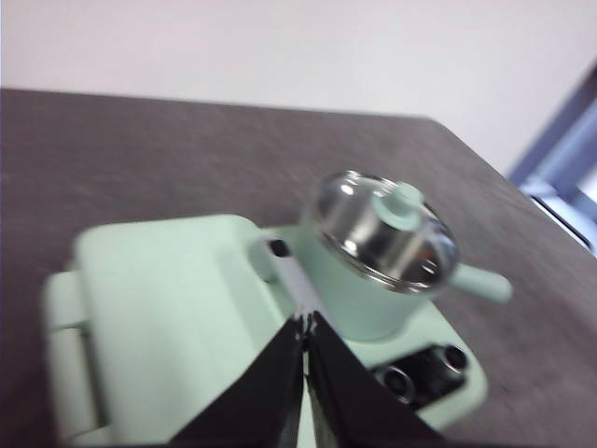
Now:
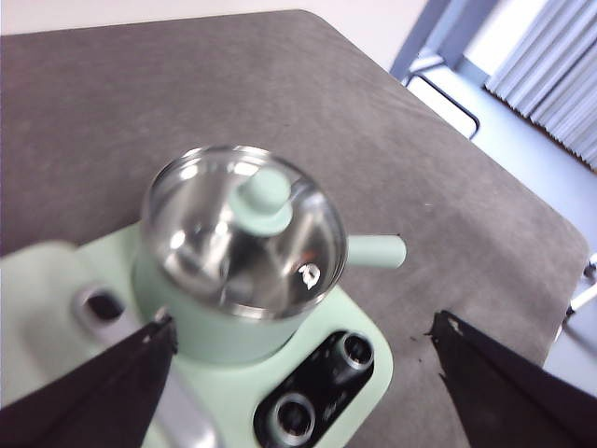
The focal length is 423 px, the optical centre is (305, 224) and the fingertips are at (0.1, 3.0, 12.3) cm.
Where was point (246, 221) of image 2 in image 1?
[384, 217]
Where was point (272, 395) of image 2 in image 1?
[382, 367]
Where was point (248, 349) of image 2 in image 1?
[368, 320]
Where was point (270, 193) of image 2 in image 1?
[406, 197]
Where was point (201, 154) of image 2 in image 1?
[353, 176]
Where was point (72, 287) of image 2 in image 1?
[251, 242]
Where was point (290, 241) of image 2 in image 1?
[414, 242]
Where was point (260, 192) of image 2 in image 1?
[398, 197]
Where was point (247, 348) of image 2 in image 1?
[368, 318]
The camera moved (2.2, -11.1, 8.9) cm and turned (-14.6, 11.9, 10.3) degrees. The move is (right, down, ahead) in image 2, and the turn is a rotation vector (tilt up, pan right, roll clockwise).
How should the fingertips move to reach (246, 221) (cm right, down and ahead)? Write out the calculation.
Same point in image 1: (384, 217)
Lens distortion: small
Without the rotation = (384, 217) rotated by (14.6, -11.9, -10.3) degrees = (284, 101)
Disparity in y = 101 - 221 = -120 px
Pixels from centre = 101 - 224 = -123 px
Depth = (focal length × move down - pixels from centre × move ahead) / disparity = (423 × (-11.1) - (-123) × 8.9) / (-120) = (-4695.3 - (-1094.7)) / (-120) = -3600.6 / (-120) = 30.0 cm
Right of the camera = (x - centre x) × depth / focal length = (246 - 305) × 30.0 / 423 = -4.2 cm
Down from the camera = (y - centre y) × depth / focal length = (221 - 224) × 30.0 / 423 = -0.2 cm
Offset = (right, down, depth) - fingertips = (-4.2, -0.2, 30.0) - (0.1, 3.0, 12.3) = (-4.3, -3.2, 17.7) cm
Between the fingers? no
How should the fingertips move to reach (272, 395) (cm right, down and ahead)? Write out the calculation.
Same point in image 1: (382, 367)
Lens distortion: small
Without the rotation = (382, 367) rotated by (14.6, -11.9, -10.3) degrees = (305, 246)
Disparity in y = 246 - 395 = -149 px
Pixels from centre = 246 - 224 = 22 px
Depth = (focal length × move down - pixels from centre × move ahead) / disparity = (423 × (-11.1) - 22 × 8.9) / (-149) = (-4695.3 - 195.8) / (-149) = -4891.1 / (-149) = 32.8 cm
Right of the camera = (x - centre x) × depth / focal length = (272 - 305) × 32.8 / 423 = -2.6 cm
Down from the camera = (y - centre y) × depth / focal length = (395 - 224) × 32.8 / 423 = 13.3 cm
Offset = (right, down, depth) - fingertips = (-2.6, 13.3, 32.8) - (0.1, 3.0, 12.3) = (-2.7, 10.3, 20.5) cm
Between the fingers? no
